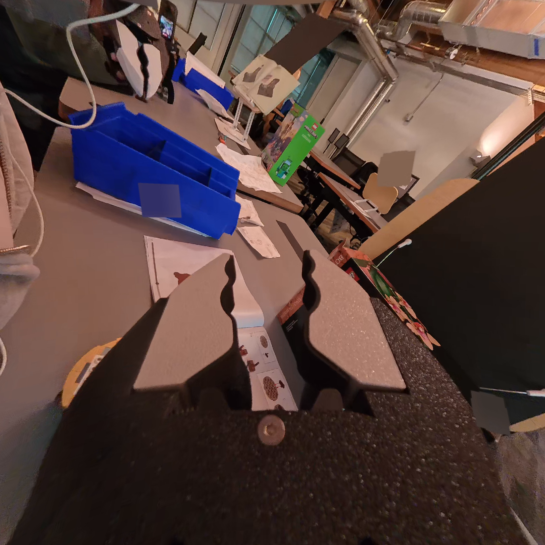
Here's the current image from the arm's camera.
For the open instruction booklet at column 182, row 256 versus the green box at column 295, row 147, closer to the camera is the open instruction booklet.
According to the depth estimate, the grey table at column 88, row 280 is 296 millimetres from the camera.
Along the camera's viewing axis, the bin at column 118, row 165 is 377 millimetres out.
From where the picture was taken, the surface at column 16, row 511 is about 160 millimetres away.
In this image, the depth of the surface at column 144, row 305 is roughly 315 millimetres.
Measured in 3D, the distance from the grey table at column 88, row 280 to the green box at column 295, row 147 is 825 millimetres.
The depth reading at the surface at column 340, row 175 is 2462 millimetres.
